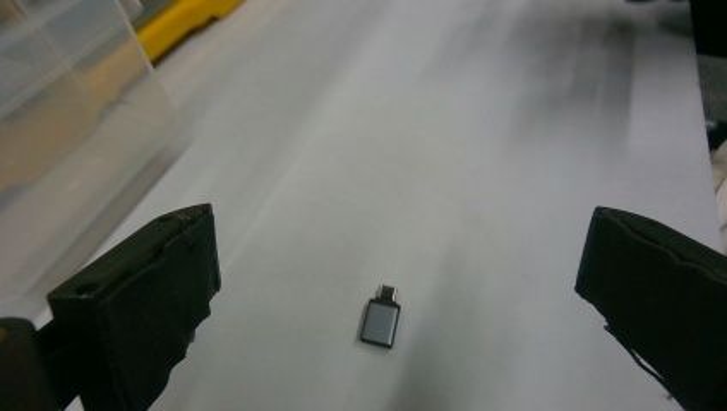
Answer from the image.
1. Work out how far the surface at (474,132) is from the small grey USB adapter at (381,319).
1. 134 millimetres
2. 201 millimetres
1.
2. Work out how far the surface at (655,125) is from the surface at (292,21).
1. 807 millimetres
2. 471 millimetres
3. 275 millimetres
3.
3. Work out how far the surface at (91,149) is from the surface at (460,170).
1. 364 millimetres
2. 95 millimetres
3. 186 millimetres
3.
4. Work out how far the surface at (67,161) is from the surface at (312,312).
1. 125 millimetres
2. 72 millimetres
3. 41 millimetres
1.
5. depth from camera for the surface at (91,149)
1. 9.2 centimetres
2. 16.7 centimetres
2.
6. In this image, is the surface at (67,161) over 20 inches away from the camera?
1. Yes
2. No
2.
